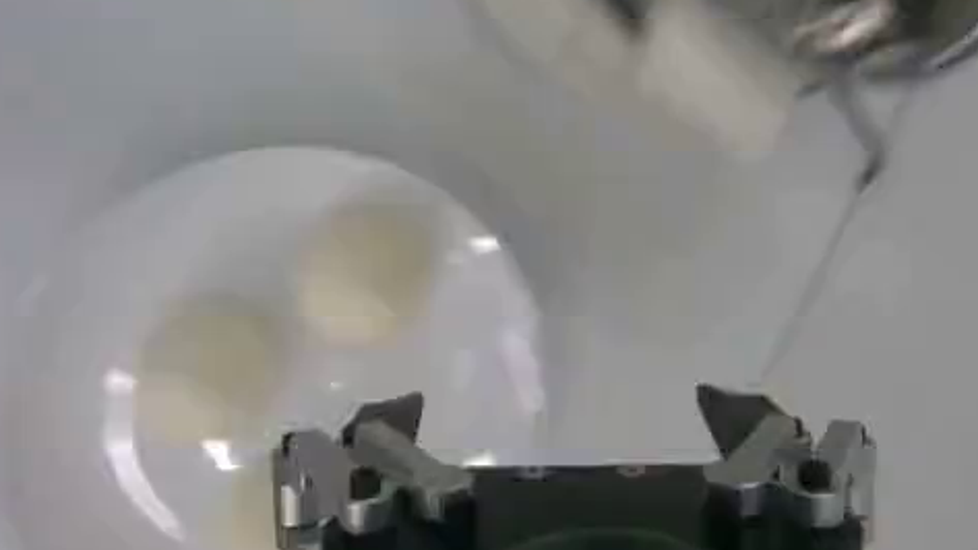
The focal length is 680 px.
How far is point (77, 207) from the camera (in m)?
0.357
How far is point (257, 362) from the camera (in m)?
0.399
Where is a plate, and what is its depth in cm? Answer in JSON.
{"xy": [75, 350], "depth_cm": 35.4}
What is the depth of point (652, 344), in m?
0.526
